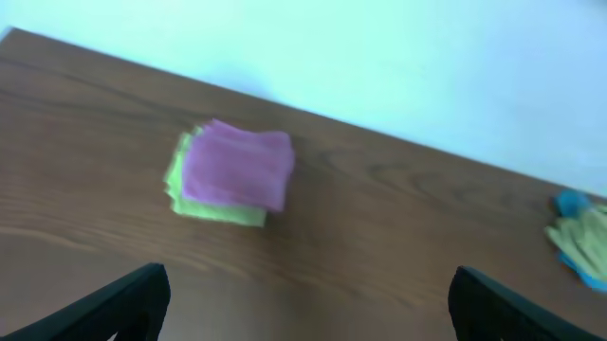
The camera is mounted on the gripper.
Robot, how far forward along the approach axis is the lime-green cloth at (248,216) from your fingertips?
32.7 centimeters in the pointing direction.
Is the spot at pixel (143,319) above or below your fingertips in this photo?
The spot at pixel (143,319) appears below the fingertips in the photo.
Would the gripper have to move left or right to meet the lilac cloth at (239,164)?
Pretty sure it's left.
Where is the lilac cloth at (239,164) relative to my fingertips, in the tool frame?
Using the gripper's own axes, the move from the fingertips to the lilac cloth at (239,164) is 9.8 centimeters to the left, 11.8 centimeters down and 34.0 centimeters forward.
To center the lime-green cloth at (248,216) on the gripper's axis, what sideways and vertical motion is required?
The alignment correction needed for the lime-green cloth at (248,216) in the end effector's frame is 9.0 centimeters to the left and 20.1 centimeters down.
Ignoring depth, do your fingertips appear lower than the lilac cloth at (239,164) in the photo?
Yes.
